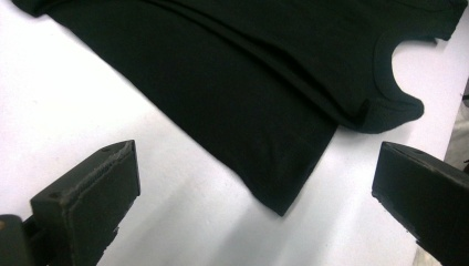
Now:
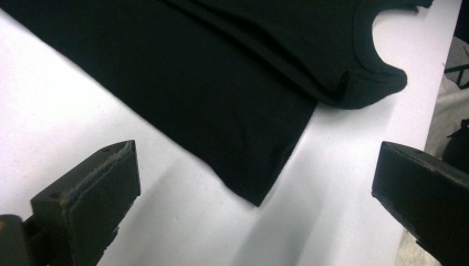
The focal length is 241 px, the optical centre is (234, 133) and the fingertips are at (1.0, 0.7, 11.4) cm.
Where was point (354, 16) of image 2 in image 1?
[375, 46]
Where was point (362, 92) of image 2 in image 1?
[380, 119]
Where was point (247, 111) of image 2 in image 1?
[274, 129]
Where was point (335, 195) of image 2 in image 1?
[353, 212]
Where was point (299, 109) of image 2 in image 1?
[321, 130]
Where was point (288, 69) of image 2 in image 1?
[312, 93]
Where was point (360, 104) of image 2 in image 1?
[378, 129]
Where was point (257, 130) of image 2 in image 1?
[282, 147]
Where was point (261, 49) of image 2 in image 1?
[288, 74]
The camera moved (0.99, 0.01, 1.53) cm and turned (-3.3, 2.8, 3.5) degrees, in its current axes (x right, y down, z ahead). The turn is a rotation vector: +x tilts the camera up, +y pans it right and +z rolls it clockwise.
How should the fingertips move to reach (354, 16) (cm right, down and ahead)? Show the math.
Same point in image 1: (375, 46)
Lens distortion: small
Corrected for the turn = (375, 46) rotated by (3.3, -2.8, -3.5) degrees = (357, 24)
Shift in y = 24 − 16 = 8 px, too small to triangulate
Estimated depth ≈ 18.6 cm
Right of the camera ≈ 9.4 cm
Down from the camera ≈ -9.1 cm
From the fingertips = (right, down, depth) − fingertips = (9.4, -9.1, 18.6) − (1.0, 0.7, 11.4) = (8.4, -9.8, 7.2) cm
Between the fingers? no
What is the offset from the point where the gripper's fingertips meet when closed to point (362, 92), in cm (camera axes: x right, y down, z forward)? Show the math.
Same point in image 1: (380, 119)
Lens distortion: small
Corrected for the turn = (380, 119) rotated by (3.3, -2.8, -3.5) degrees = (364, 97)
Shift in y = 97 − 92 = 5 px, too small to triangulate
Estimated depth ≈ 12.7 cm
Right of the camera = (x − centre x) × depth ÷ focal length = (362 − 234) × 12.7 ÷ 241 = 6.7 cm
Down from the camera = (y − centre y) × depth ÷ focal length = (92 − 133) × 12.7 ÷ 241 = -2.2 cm
From the fingertips = (right, down, depth) − fingertips = (6.7, -2.2, 12.7) − (1.0, 0.7, 11.4) = (5.7, -2.9, 1.3) cm
Between the fingers? no
